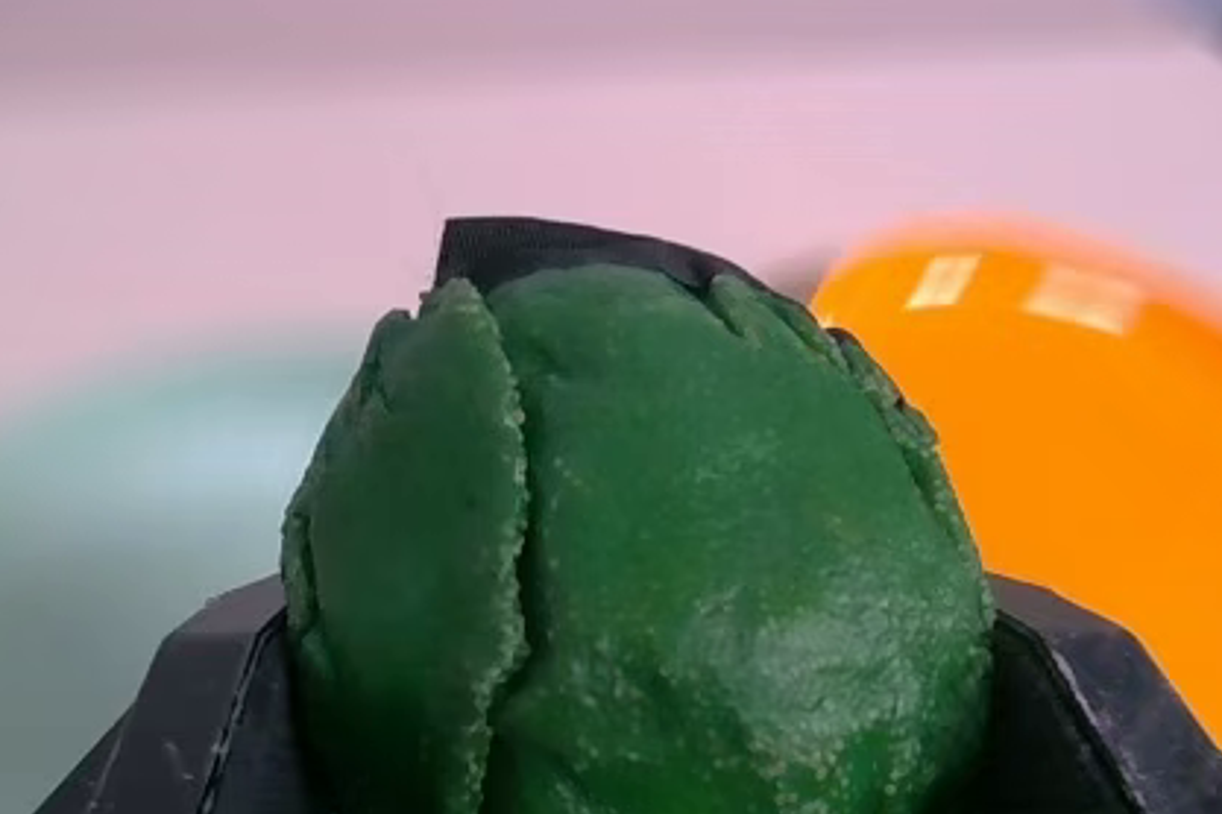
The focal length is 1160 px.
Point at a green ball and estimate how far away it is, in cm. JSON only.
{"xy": [640, 610], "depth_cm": 7.0}
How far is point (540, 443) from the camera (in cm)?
7.6
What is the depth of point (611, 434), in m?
0.076
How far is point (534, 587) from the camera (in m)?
0.071
